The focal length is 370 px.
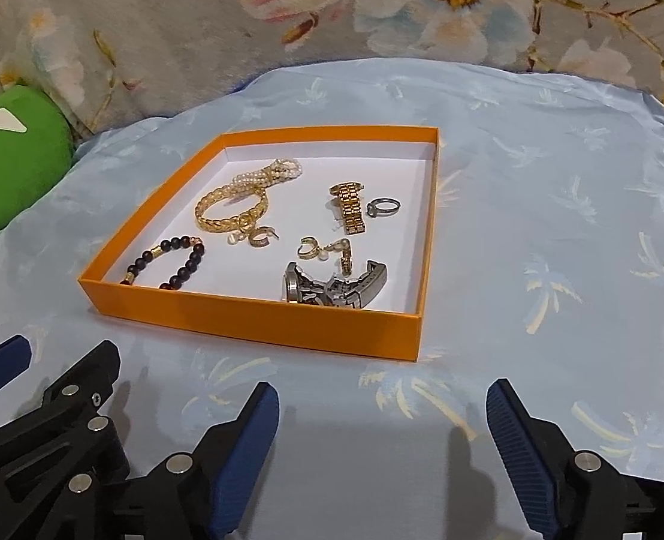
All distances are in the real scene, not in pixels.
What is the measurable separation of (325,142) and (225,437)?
280 millimetres

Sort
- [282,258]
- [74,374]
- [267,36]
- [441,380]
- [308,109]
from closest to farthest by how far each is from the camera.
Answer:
[74,374] < [441,380] < [282,258] < [308,109] < [267,36]

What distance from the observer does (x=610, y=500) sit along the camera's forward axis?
0.047 meters

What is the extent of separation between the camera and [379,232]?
237 mm

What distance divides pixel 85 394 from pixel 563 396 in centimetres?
19.0

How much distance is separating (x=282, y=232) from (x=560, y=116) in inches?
12.09

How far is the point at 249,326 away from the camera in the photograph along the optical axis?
6.74 inches

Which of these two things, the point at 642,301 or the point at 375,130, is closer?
the point at 642,301

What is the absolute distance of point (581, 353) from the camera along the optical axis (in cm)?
14.5

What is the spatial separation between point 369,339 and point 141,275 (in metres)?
0.174

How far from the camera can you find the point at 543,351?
15.1 cm

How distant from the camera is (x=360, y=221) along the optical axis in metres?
0.243

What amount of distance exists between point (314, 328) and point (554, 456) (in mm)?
111

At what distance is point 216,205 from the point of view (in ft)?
0.963

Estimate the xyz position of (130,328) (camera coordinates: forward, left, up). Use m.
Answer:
(0.200, 0.123, -0.033)

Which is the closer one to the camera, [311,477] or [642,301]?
[311,477]

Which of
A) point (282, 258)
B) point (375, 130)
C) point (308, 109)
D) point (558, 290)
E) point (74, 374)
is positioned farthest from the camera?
point (308, 109)

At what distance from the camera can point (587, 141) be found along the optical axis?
27.9 centimetres

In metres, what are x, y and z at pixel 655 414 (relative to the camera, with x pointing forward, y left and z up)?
(0.110, -0.143, -0.064)

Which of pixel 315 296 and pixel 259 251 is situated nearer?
pixel 315 296

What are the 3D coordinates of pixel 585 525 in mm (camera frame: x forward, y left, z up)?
(44, -45, -47)

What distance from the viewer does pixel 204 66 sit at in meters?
0.441

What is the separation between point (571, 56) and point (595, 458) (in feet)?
1.673
